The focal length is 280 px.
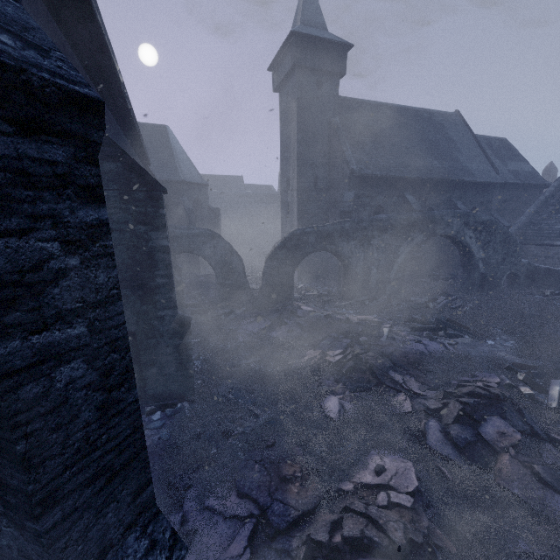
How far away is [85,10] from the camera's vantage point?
3.64 metres

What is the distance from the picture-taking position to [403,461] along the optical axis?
4.66m

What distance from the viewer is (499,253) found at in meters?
16.1

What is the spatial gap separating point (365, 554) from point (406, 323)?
30.5 feet

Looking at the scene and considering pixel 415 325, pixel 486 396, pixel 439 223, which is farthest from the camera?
pixel 439 223

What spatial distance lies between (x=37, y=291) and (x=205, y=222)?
23.9 m

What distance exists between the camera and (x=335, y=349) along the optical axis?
8.69 meters

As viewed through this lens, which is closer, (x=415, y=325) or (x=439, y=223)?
(x=415, y=325)

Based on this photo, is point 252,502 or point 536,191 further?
point 536,191

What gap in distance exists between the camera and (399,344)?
927cm

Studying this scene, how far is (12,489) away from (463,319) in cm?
1375

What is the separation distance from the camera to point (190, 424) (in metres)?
5.83

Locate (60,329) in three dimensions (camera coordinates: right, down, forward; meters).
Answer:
(-1.08, 0.24, 1.38)

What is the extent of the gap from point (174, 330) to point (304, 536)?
14.8ft

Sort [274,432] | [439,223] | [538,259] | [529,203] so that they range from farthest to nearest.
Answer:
[529,203]
[538,259]
[439,223]
[274,432]

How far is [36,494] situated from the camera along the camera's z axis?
130cm

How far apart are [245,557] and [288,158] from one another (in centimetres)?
2029

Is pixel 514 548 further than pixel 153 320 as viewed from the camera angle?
No

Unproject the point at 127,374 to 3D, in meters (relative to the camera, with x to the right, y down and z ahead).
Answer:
(-0.95, 0.59, 1.74)

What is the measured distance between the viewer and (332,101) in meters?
18.6

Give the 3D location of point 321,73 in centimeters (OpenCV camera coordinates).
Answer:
(267, -1326, 1802)

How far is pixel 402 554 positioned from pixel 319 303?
37.2 feet

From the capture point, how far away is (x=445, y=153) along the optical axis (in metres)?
20.9
